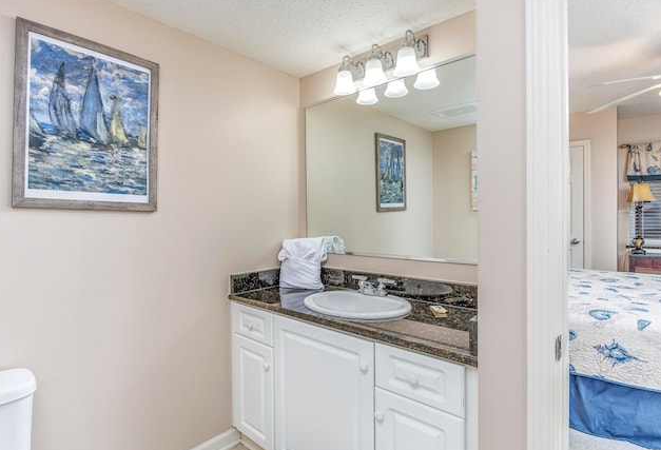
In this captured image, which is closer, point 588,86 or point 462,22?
point 462,22

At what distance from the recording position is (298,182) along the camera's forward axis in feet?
7.71

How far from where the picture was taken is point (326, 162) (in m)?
2.26

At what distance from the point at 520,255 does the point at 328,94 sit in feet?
5.65

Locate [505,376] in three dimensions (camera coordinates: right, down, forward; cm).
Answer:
(44, 38, 85)

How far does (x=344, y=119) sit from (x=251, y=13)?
816 mm

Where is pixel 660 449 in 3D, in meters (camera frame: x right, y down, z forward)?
(1.49, 1.02, 1.53)

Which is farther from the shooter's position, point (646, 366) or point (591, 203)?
point (591, 203)

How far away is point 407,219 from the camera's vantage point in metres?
1.95

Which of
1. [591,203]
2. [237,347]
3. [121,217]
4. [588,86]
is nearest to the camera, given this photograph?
[121,217]

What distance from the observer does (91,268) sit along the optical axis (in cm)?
146

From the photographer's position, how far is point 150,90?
1.62m

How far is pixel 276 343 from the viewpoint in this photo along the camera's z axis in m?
1.67

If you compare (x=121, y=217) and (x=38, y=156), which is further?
(x=121, y=217)

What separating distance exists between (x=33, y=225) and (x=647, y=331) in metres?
2.71

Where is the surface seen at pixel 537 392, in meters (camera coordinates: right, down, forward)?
(0.51, 0.42, 0.84)

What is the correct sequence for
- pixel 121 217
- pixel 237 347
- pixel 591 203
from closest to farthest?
pixel 121 217, pixel 237 347, pixel 591 203

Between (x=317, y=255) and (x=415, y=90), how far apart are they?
1130mm

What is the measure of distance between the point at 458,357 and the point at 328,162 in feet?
5.01

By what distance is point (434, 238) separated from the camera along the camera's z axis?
180 centimetres

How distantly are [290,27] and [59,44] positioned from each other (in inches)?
39.1

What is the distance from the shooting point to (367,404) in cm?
130

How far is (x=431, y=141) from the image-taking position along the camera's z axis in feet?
6.05
